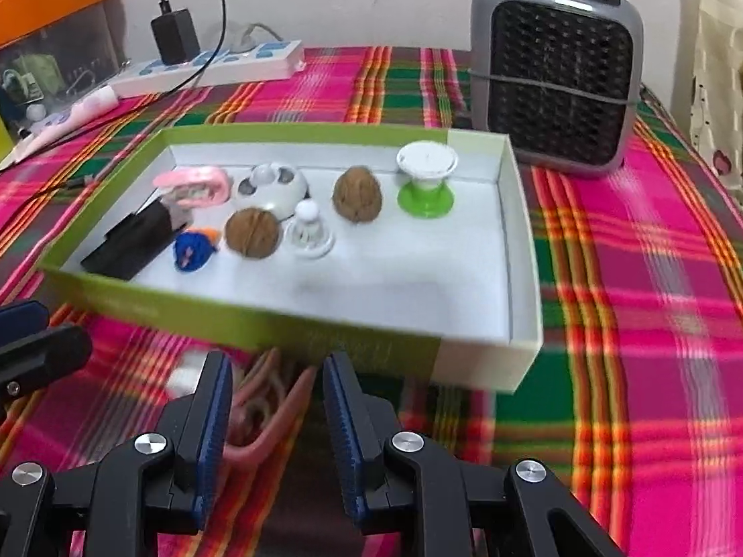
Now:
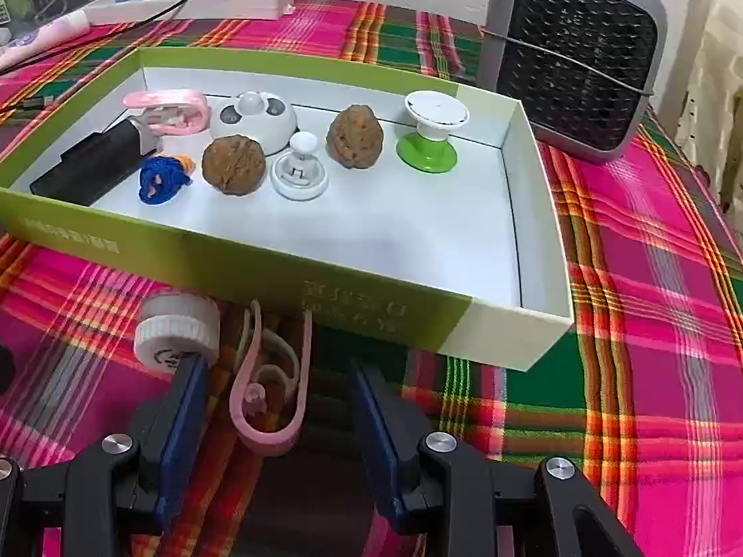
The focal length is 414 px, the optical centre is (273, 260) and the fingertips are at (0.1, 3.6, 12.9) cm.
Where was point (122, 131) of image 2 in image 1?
[154, 211]
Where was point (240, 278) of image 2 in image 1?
[262, 332]
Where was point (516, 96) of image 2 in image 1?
[505, 131]
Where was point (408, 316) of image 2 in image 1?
[396, 355]
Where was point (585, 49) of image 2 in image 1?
[564, 72]
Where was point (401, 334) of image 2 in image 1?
[394, 369]
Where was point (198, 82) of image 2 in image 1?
[218, 155]
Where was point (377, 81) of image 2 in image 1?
[375, 137]
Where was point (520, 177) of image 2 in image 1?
[509, 211]
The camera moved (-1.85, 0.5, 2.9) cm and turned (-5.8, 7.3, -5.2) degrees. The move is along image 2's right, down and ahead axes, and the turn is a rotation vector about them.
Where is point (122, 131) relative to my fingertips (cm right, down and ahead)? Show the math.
In image 1: (154, 211)
Lens distortion: too large to triangulate
Depth ≈ 18.9 cm
Right of the camera ≈ -7.5 cm
Down from the camera ≈ -6.4 cm
Offset = (right, down, depth) − fingertips = (-7.5, -6.4, 18.9) − (0.1, 3.6, 12.9) = (-7.6, -10.0, 6.0) cm
Is that point where the fingertips would close? no
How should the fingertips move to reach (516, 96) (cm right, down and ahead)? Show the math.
In image 1: (505, 131)
Lens distortion: too large to triangulate
Depth ≈ 20.3 cm
Right of the camera ≈ 14.6 cm
Down from the camera ≈ -9.8 cm
Offset = (right, down, depth) − fingertips = (14.6, -9.8, 20.3) − (0.1, 3.6, 12.9) = (14.5, -13.4, 7.4) cm
Is that point where the fingertips would close? no
